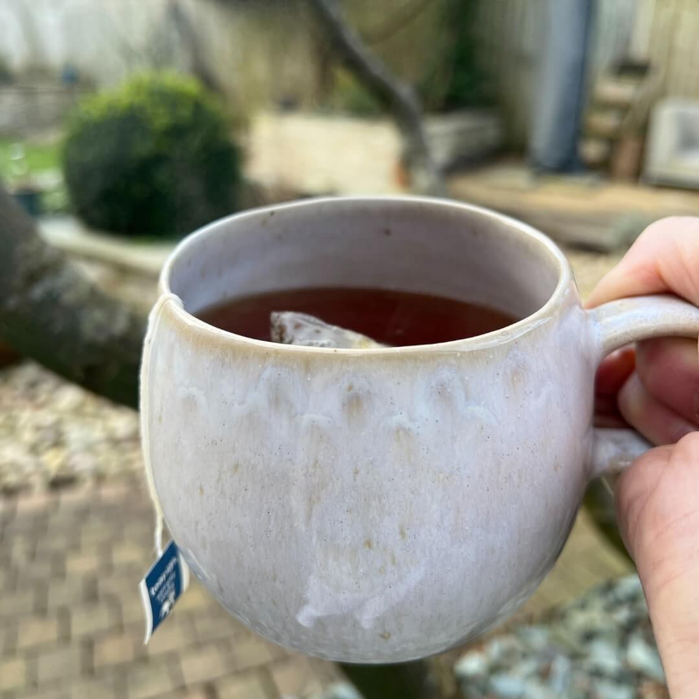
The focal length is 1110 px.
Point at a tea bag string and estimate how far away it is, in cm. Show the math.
Location: (145, 421)
Opposite edges: (157, 555), (159, 297)
Size in pixels = sqrt((159 - 157)^2 + (555 - 297)^2) = 258 px
Physical size ≈ 5.4 cm
Depth = focal length * physical size / size in pixels = 1110 * 5.4 / 258 = 23.2 cm
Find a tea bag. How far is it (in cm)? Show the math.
Location: (316, 332)
Opposite edges: (270, 322), (387, 346)
Size in pixels = sqrt((387 - 270)^2 + (346 - 322)^2) = 119 px
Physical size ≈ 2.6 cm
Depth = focal length * physical size / size in pixels = 1110 * 2.6 / 119 = 24.3 cm
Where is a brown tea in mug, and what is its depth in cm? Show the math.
Location: (364, 315)
Opposite edges: (199, 312), (514, 321)
Size in pixels = sqrt((514 - 199)^2 + (321 - 312)^2) = 315 px
Physical size ≈ 7.7 cm
Depth = focal length * physical size / size in pixels = 1110 * 7.7 / 315 = 27.1 cm
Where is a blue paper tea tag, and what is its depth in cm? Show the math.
Location: (163, 587)
Opposite edges: (144, 643), (176, 544)
Size in pixels = sqrt((176 - 144)^2 + (643 - 544)^2) = 104 px
Physical size ≈ 2.3 cm
Depth = focal length * physical size / size in pixels = 1110 * 2.3 / 104 = 24.5 cm
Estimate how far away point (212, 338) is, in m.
0.209
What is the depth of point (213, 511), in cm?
21.3
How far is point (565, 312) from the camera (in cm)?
21.9
